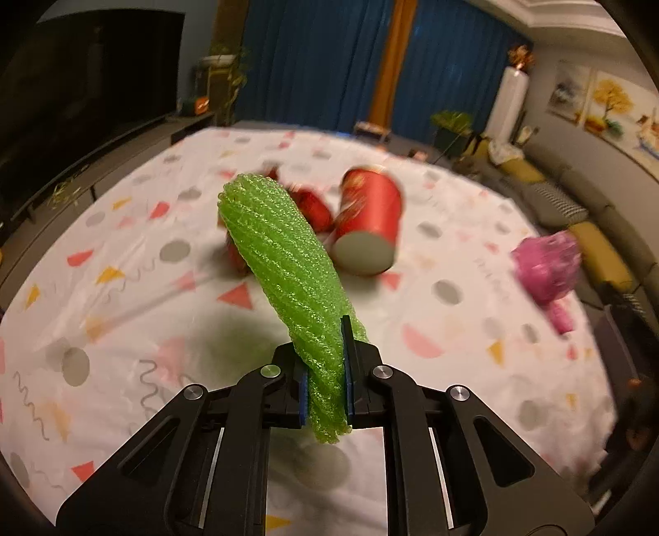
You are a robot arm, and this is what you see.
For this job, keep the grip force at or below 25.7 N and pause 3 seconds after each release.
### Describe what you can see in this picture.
A black gripper holds a green foam net above a table with a patterned white cloth, where a red cup, a dark red shiny object and a crumpled pink item sit, with a sofa, blue curtains and a large dark screen in the room behind.

### Does the camera see the point at (255,340) at a greater distance than the point at (187,106)? Answer yes or no.
no

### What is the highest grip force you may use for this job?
The highest grip force I may use is 25.7 N.

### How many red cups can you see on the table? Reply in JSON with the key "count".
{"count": 1}

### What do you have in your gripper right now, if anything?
I am holding a green foam net between my jaws.

### Does the red paper cup near (369,225) sit beyond the 30 cm mark from the camera? Answer yes or no.
no

